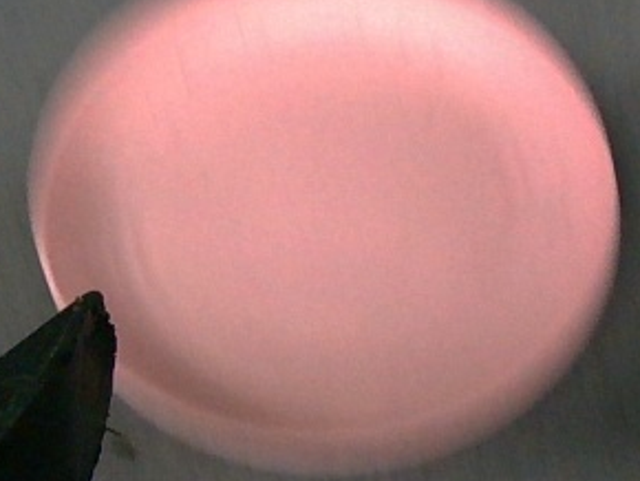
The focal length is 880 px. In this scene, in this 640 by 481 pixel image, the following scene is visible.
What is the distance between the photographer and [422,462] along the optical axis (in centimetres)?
32.0

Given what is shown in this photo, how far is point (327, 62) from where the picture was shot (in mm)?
420

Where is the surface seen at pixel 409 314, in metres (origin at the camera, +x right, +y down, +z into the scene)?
(0.035, 0.028, 0.348)

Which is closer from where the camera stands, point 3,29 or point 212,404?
point 212,404

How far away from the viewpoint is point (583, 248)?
34.8cm

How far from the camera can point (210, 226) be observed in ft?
1.220

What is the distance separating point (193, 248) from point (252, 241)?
0.079ft

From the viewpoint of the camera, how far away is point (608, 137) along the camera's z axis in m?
0.398

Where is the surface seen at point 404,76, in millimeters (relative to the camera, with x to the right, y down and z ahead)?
(41, -79, 416)

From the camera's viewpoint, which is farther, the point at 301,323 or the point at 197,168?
the point at 197,168

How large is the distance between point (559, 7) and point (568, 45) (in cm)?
2.7

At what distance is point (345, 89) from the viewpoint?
1.353 ft

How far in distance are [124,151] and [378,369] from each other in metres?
0.148

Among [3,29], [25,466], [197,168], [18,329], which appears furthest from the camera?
[3,29]

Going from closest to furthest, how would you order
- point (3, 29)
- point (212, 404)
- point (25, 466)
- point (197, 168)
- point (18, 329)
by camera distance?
point (25, 466) → point (212, 404) → point (18, 329) → point (197, 168) → point (3, 29)

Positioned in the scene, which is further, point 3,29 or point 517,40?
point 3,29

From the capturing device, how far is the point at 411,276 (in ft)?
1.173

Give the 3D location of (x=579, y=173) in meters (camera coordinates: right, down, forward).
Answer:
(0.109, -0.028, 0.364)

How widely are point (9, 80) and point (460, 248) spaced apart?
0.222 meters

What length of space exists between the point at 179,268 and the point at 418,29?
0.521ft

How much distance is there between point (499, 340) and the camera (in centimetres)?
33.2

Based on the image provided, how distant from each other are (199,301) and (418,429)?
9.9 cm

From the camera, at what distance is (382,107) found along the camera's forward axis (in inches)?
16.02
